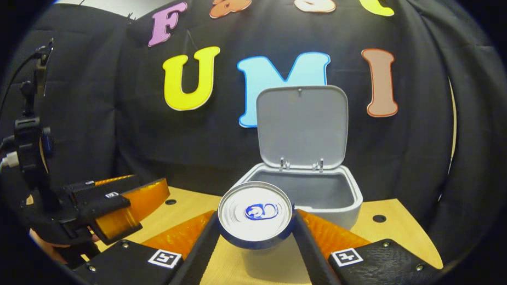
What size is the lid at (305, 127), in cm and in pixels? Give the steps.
True size ≈ 19.1 cm
Edges: (257, 129), (347, 126)
Apparent size = √((347 − 257)² + (129 − 126)²) = 90 px
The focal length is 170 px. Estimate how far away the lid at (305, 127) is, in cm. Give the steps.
Distance = focal length × true size ÷ apparent size = 170 × 19.1 ÷ 90 = 36.1 cm
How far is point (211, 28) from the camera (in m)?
0.624
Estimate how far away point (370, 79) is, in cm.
49.7
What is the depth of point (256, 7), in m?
0.561
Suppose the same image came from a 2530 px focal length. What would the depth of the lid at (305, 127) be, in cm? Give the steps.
Distance = focal length × true size ÷ apparent size = 2530 × 19.1 ÷ 90 = 536.9 cm
